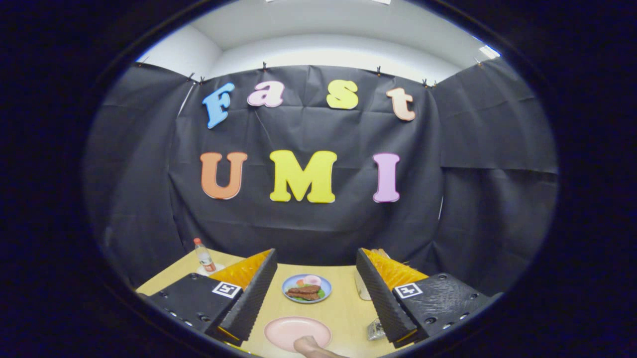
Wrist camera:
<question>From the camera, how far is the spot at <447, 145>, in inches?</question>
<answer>About 28.6 in.</answer>
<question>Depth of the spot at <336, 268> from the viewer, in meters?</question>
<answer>About 0.696 m.</answer>
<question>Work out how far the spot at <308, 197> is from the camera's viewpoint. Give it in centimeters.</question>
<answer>About 78.8 cm.</answer>
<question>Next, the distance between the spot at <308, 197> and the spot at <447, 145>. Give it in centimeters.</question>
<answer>About 89.7 cm.</answer>
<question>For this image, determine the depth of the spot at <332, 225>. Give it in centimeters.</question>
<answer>About 80.3 cm.</answer>
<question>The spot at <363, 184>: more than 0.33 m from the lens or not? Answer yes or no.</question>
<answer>Yes.</answer>
